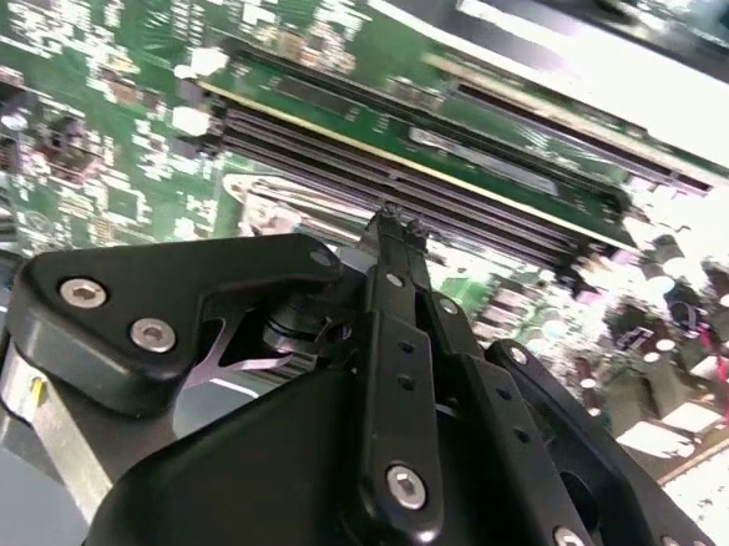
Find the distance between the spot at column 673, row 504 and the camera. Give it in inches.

3.5 in

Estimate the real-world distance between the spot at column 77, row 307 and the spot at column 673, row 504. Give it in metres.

0.105 m

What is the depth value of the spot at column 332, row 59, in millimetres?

154 mm

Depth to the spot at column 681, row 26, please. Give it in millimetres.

128 mm

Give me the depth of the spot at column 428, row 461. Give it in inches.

2.7 in

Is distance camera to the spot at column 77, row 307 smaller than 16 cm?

Yes

